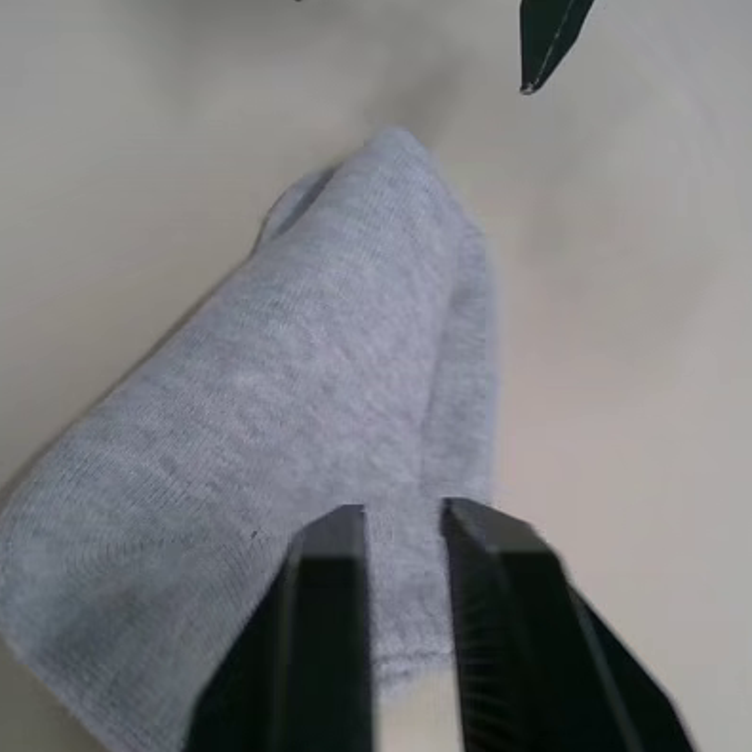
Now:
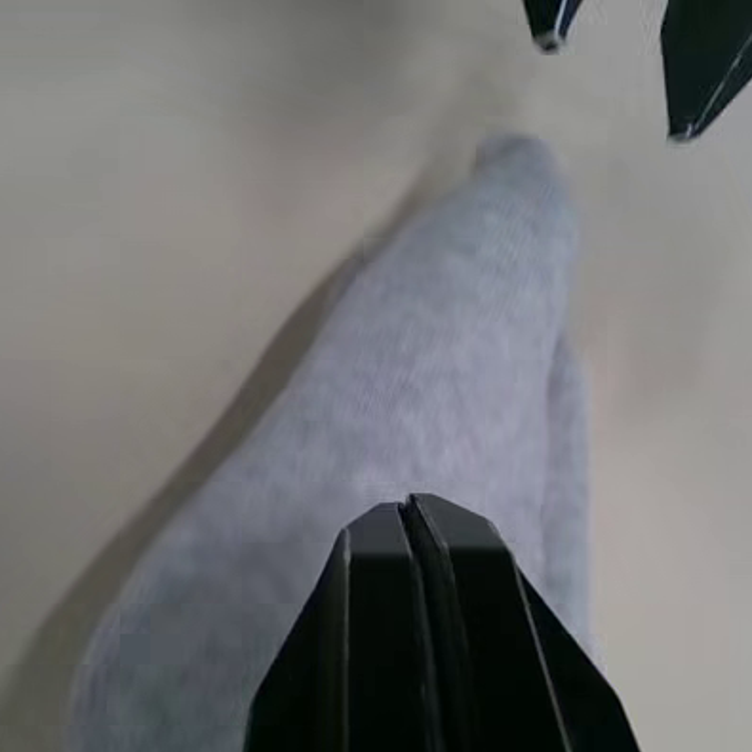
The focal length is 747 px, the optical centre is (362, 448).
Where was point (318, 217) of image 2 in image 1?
[268, 155]
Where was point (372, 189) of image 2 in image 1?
[318, 133]
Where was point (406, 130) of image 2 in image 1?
[353, 83]
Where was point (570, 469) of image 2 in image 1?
[480, 370]
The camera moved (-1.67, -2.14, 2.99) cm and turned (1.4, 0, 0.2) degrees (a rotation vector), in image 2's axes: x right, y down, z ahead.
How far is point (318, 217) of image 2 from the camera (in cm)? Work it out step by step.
Same point in image 1: (268, 155)
Lens distortion: small
Corrected for the turn = (268, 155) rotated by (-1.4, 0, -0.2) degrees = (268, 176)
Shift in x = 268 - 318 = -50 px
Pixels from centre = 268 - 362 = -94 px
Depth = (focal length * move right - pixels from centre * move ahead) / shift = (747 * (-1.67) - (-94) * 2.99) / (-50) = (-1247.49 - (-281.06)) / (-50) = -966.43 / (-50) = 19.3 cm
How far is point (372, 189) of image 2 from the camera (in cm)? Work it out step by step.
Same point in image 1: (318, 133)
Lens distortion: small
Corrected for the turn = (318, 133) rotated by (-1.4, 0, -0.2) degrees = (317, 154)
Shift in x = 317 - 372 = -55 px
Pixels from centre = 317 - 362 = -45 px
Depth = (focal length * move right - pixels from centre * move ahead) / shift = (747 * (-1.67) - (-45) * 2.99) / (-55) = (-1247.49 - (-134.55)) / (-55) = -1112.94 / (-55) = 20.2 cm
